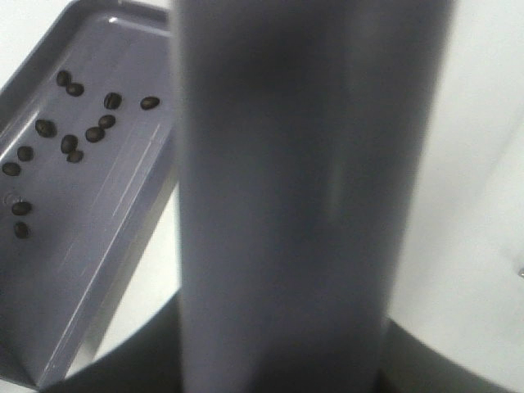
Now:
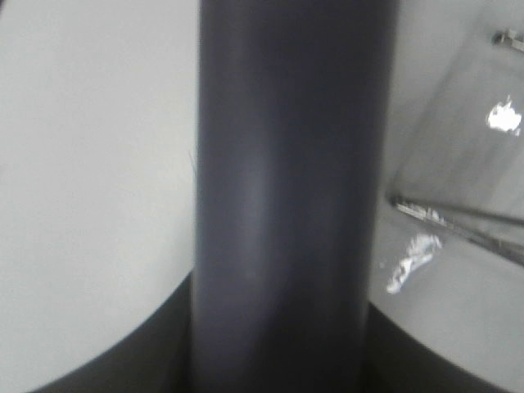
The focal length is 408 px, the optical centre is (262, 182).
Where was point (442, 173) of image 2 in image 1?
out of view
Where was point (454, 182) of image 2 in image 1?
out of view
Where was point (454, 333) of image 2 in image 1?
out of view
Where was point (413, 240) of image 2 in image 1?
out of view
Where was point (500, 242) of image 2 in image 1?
out of view
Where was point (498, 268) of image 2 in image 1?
out of view
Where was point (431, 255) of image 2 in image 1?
out of view
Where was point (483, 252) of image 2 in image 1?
out of view
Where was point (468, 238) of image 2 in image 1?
out of view
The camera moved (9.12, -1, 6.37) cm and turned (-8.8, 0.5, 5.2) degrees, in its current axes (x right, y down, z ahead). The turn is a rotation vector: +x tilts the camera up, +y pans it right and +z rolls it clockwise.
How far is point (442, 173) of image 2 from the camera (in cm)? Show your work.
In image 1: out of view, so can't triangulate
Estimated depth ≈ 18.0 cm
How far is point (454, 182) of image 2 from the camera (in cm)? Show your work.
In image 1: out of view, so can't triangulate
Estimated depth ≈ 18.0 cm
